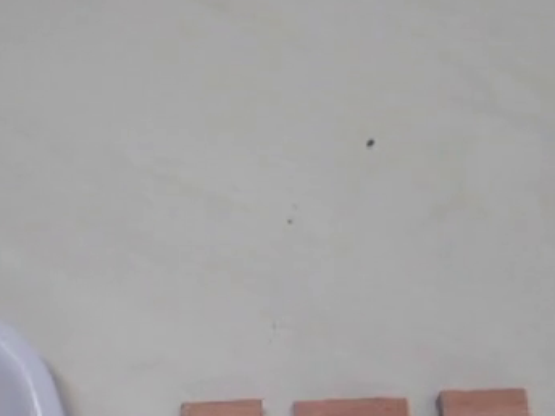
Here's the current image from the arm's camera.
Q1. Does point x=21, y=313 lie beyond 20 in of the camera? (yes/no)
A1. No.

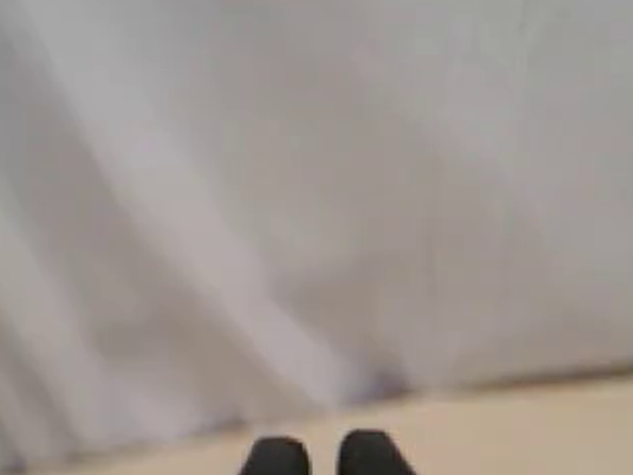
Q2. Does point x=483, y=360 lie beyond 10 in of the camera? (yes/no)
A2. Yes.

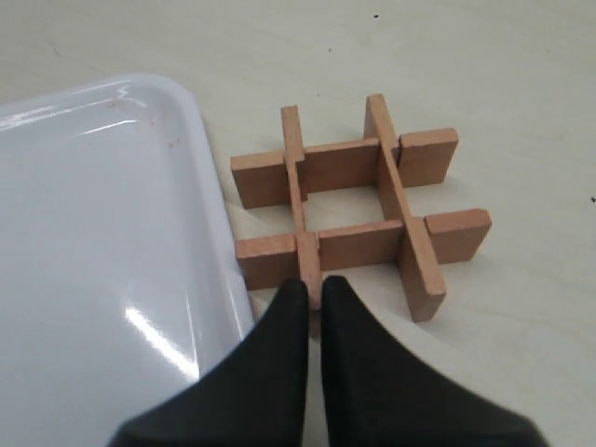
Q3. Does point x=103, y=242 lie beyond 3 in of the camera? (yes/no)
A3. Yes.

